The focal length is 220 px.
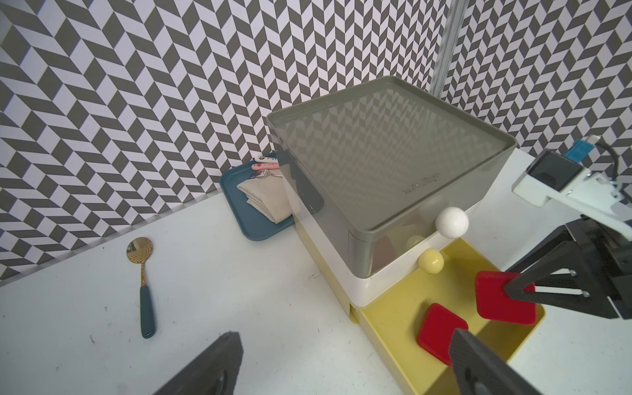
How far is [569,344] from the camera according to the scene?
12.10 inches

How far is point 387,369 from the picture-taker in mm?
294

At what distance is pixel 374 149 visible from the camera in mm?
232

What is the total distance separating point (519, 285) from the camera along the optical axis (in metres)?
0.237

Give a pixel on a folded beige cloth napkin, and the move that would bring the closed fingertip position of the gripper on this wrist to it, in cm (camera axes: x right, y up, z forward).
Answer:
(265, 197), offset (-13.6, 7.2, 34.9)

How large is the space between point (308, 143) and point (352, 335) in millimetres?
255

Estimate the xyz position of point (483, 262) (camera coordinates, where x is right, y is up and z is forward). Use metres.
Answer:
(0.227, -0.075, 0.336)

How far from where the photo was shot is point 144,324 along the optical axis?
1.068 ft

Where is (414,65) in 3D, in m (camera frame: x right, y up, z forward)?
(0.243, 0.406, 0.661)

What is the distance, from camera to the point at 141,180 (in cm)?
42.9

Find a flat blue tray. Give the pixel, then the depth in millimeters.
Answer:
(236, 205), 471 millimeters

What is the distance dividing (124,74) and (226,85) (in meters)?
0.145

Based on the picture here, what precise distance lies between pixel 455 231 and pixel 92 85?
51.8 cm

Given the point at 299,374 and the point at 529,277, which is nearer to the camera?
the point at 529,277

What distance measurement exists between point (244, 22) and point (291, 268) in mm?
407

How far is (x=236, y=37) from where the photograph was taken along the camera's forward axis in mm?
387

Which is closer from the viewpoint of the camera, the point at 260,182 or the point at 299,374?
the point at 299,374

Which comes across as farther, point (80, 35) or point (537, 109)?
point (537, 109)

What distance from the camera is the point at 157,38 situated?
13.12 inches
